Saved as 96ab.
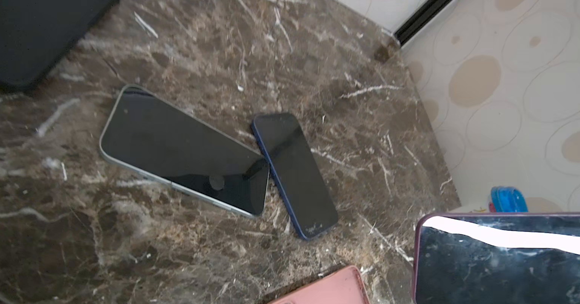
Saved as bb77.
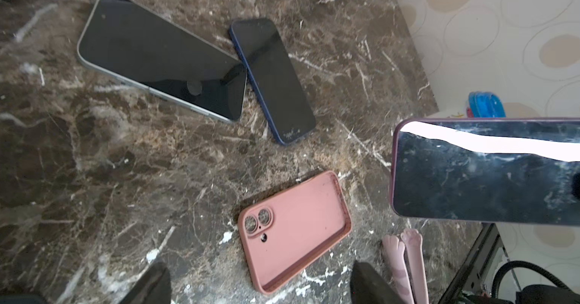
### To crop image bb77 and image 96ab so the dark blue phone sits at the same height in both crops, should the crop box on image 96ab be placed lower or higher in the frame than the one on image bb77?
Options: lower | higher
lower

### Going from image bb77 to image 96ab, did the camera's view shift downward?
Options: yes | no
no

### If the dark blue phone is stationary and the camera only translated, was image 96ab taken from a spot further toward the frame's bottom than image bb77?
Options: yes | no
no

